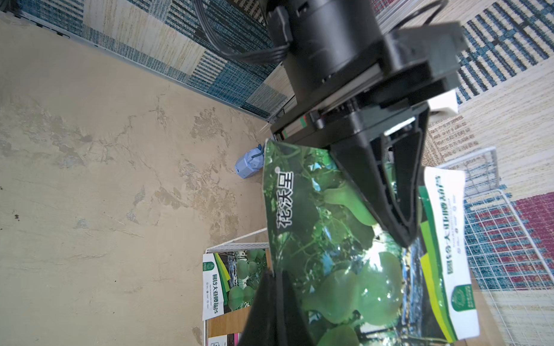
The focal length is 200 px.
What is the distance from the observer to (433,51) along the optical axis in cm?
8.0

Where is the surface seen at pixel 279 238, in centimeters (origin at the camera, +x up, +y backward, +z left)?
(-3.1, -10.1, -0.1)

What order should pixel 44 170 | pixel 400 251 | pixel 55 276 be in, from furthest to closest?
pixel 44 170 → pixel 55 276 → pixel 400 251

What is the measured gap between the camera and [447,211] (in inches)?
6.12

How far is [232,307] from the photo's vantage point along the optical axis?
0.44 metres

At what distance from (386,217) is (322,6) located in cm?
11.1

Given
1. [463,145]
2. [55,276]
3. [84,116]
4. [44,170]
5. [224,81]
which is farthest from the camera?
[224,81]

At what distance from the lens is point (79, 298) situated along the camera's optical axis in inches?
12.07

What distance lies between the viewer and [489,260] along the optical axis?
38.5cm

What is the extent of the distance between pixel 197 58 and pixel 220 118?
6.70 inches

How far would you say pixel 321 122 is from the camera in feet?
0.36

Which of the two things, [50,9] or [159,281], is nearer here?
[159,281]

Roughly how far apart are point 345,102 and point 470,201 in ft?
1.59

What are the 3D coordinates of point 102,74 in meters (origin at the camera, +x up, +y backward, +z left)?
(0.207, -0.446, 0.395)

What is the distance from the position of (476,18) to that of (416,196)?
561 millimetres

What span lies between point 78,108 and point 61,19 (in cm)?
23.9

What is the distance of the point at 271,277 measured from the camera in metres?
0.09

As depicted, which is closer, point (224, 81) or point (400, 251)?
point (400, 251)

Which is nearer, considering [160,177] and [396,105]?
[396,105]

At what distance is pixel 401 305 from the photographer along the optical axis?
0.12 metres

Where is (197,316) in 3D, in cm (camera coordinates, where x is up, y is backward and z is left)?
(-26.7, -40.3, 15.8)

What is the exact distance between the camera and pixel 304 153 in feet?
0.37

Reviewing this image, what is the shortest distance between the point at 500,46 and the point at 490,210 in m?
0.30
